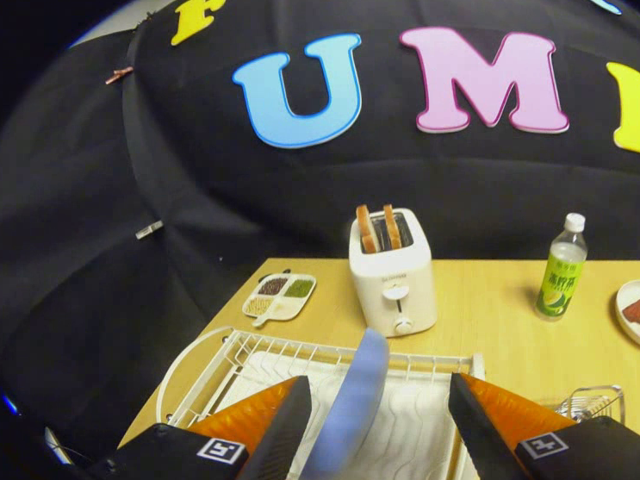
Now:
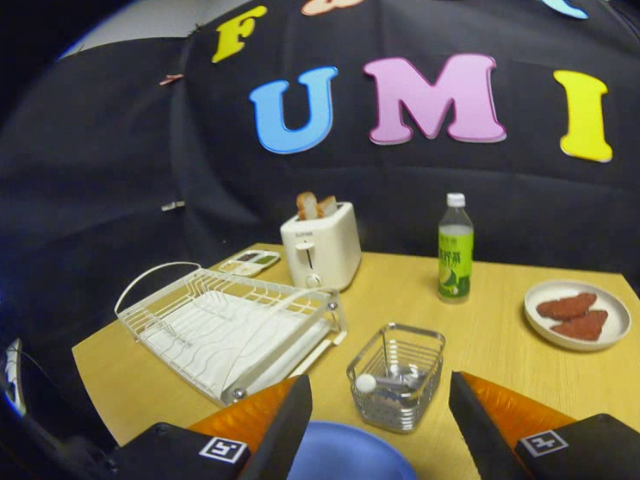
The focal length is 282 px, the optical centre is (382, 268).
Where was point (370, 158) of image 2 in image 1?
[416, 149]
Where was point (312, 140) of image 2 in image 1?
[334, 129]
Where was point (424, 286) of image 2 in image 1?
[511, 300]
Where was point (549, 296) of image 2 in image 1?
[629, 298]
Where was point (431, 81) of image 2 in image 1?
[489, 59]
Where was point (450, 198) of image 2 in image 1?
[573, 222]
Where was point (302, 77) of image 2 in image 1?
[310, 48]
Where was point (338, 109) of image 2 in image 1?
[367, 87]
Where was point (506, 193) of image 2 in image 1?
[566, 187]
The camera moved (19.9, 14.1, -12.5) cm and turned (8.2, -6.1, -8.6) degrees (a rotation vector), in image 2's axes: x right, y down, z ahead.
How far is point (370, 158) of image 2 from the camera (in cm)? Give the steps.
In image 1: (416, 149)
Lens distortion: too large to triangulate
Depth: about 68.4 cm
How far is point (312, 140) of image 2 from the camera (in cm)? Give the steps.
In image 1: (334, 129)
Lens distortion: too large to triangulate
Depth: about 70.5 cm
